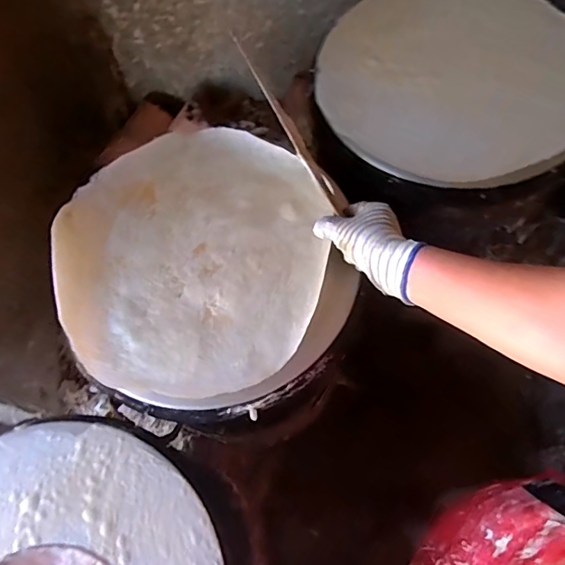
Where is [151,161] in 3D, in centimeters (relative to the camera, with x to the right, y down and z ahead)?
(-17.8, -16.2, 68.5)

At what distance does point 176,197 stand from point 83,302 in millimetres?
178

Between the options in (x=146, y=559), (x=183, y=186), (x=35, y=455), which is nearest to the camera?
(x=146, y=559)

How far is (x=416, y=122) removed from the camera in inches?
26.36

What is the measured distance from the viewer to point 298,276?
1.883 ft

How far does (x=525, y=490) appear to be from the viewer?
576 mm

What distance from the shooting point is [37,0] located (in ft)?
2.995

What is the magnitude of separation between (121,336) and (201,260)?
0.423ft

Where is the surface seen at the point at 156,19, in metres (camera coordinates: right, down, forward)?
(-0.241, -0.499, 0.983)

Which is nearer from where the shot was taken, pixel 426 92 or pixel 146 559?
pixel 146 559

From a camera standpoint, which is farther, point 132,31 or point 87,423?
point 132,31

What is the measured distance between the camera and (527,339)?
385 millimetres

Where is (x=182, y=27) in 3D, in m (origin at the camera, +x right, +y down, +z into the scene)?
(-0.193, -0.486, 0.988)

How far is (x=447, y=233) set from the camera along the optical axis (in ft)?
2.386

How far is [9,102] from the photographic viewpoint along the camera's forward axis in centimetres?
94.3

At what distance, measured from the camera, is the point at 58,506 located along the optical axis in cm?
51.0

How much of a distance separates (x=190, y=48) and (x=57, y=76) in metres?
0.271

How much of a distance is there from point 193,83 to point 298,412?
73.4cm

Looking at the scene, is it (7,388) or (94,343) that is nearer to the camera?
(94,343)

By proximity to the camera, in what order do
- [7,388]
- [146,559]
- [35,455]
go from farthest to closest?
[7,388]
[35,455]
[146,559]

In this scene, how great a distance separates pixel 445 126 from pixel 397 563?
106.3cm

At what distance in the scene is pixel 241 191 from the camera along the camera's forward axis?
639 mm

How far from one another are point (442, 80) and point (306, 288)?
354 millimetres
